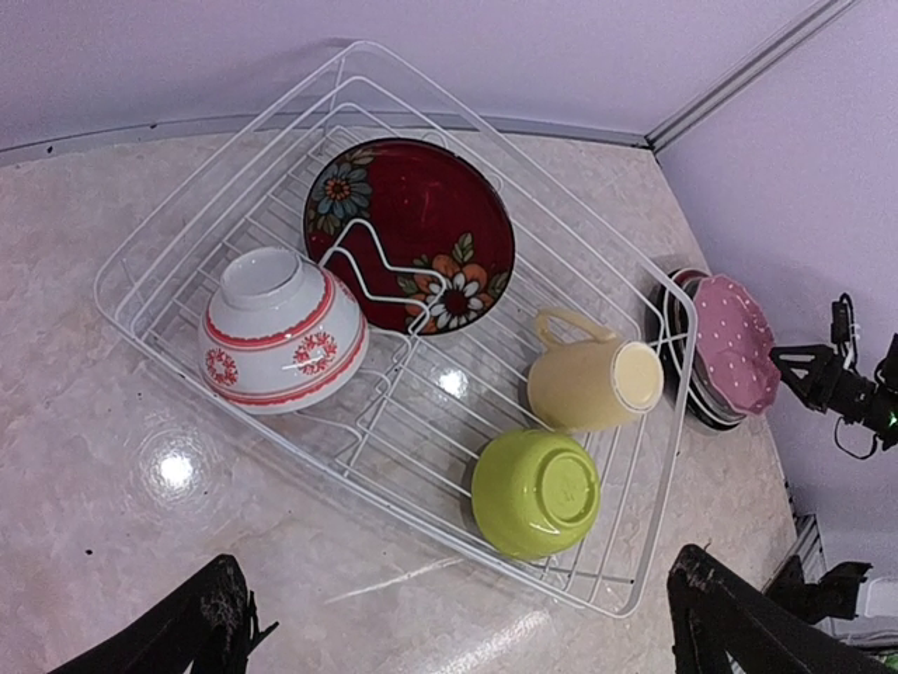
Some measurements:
Prompt: Moving the pale yellow cup the least distance sideways to touch a side border, which border, left or right, would it touch?
A) left
B) right
Response: B)

Prompt: Moving sideways, through which edge could the pale yellow cup leave the frame after the shorter trip: right or left?
A) left
B) right
Response: B)

